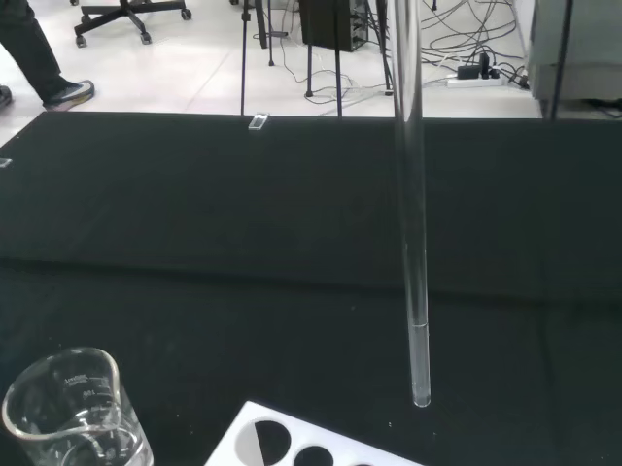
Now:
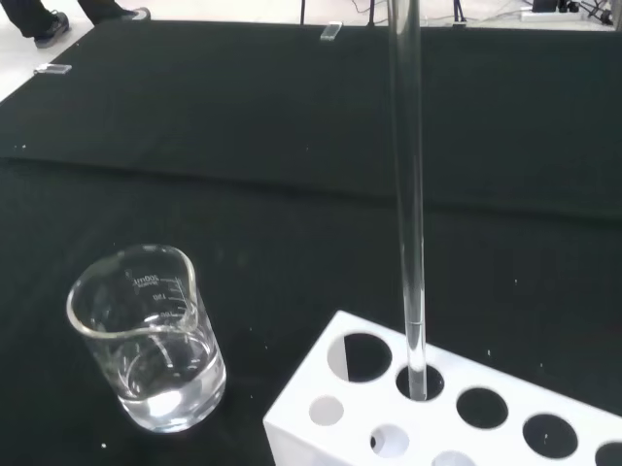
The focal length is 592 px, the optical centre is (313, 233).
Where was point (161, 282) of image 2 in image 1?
[90, 380]
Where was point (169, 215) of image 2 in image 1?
[103, 306]
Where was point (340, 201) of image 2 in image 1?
[263, 286]
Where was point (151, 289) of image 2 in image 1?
[81, 387]
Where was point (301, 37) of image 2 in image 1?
[231, 128]
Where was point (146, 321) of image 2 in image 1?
[76, 416]
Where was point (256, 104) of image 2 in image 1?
[187, 194]
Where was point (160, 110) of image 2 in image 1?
[96, 202]
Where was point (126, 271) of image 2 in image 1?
[55, 372]
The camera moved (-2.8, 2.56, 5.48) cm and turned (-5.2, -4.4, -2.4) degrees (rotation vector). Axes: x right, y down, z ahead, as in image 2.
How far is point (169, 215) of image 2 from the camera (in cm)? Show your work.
Match in image 1: (103, 306)
Lens distortion: small
Corrected for the turn = (103, 306) rotated by (5.2, 4.4, 2.4) degrees = (152, 243)
Shift in y = 243 − 215 = 28 px
Pixels from centre = 243 − 233 = 10 px
Depth = (focal length × move down − pixels from centre × move ahead) ÷ shift = (592 × 2.56 − 10 × 5.48) ÷ 28 = (1515.52 − 54.8) ÷ 28 = 1460.72 ÷ 28 = 52.2 cm
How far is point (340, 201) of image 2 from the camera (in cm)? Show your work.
Match in image 1: (263, 286)
Lens distortion: small
Corrected for the turn = (263, 286) rotated by (5.2, 4.4, 2.4) degrees = (308, 231)
Shift in x = 308 − 340 = -32 px
Pixels from centre = 308 − 313 = -5 px
Depth = (focal length × move right − pixels from centre × move ahead) ÷ shift = (592 × (-2.8) − (-5) × 5.48) ÷ (-32) = (-1657.6 − (-27.4)) ÷ (-32) = -1630.2 ÷ (-32) = 50.9 cm
